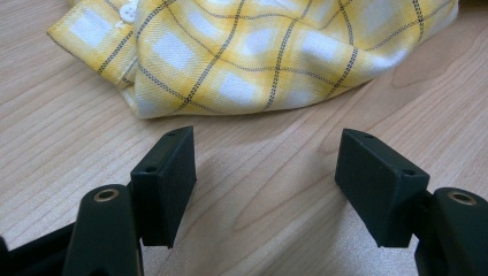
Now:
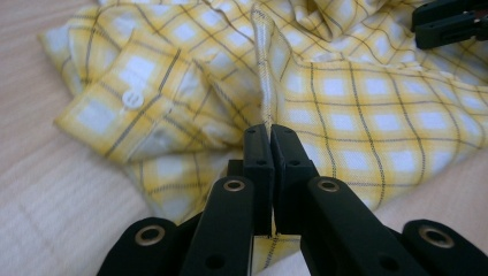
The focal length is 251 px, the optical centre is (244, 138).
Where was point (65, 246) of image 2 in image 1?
[55, 170]
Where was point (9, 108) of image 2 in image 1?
[28, 46]
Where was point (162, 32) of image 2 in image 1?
out of view
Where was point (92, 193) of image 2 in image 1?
[91, 121]
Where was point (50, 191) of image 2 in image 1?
[50, 117]
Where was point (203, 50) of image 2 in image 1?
out of view
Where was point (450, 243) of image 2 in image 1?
on the gripper
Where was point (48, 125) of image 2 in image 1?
[60, 60]
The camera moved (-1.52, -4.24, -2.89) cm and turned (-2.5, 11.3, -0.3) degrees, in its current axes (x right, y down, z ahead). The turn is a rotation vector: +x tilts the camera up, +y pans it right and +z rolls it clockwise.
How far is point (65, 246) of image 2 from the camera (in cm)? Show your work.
In image 1: (55, 170)
Lens distortion: small
With the camera's turn undone = (55, 170) rotated by (2.5, -11.3, 0.3) degrees = (-36, 163)
Disparity in x = -36 − 65 = -101 px
Pixels from centre = -36 − 244 = -280 px
Depth = (focal length × move right − pixels from centre × move ahead) / disparity = (251 × (-1.52) − (-280) × (-2.89)) / (-101) = (-381.52 − 809.2) / (-101) = -1190.72 / (-101) = 11.8 cm
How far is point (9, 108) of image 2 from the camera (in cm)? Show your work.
In image 1: (28, 46)
Lens distortion: small
With the camera's turn undone = (28, 46) rotated by (2.5, -11.3, 0.3) degrees = (-83, 8)
Disparity in y = 8 − 108 = -100 px
Pixels from centre = 8 − 138 = -130 px
Depth = (focal length × move down − pixels from centre × move ahead) / disparity = (251 × (-4.24) − (-130) × (-2.89)) / (-100) = (-1064.24 − 375.7) / (-100) = -1439.94 / (-100) = 14.4 cm
